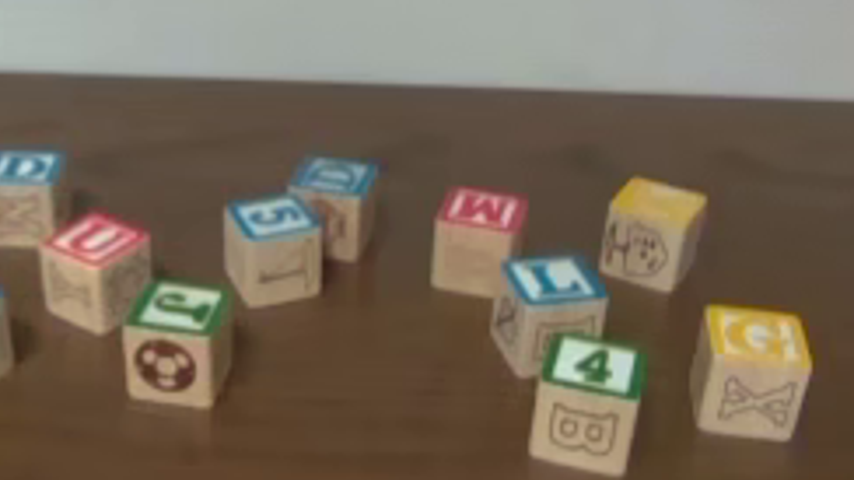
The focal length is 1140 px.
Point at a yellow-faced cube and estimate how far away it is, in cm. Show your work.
Position in the image: (652, 225)
Edge pixels: (640, 282), (663, 187)
Apparent span = sqrt((663 - 640)^2 + (282 - 187)^2) = 98 px
Actual span ≈ 3.9 cm
Distance from the camera = focal length * actual span / apparent span = 1140 * 3.9 / 98 = 45.4 cm
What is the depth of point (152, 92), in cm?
61.3
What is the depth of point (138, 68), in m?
0.635
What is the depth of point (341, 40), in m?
0.618
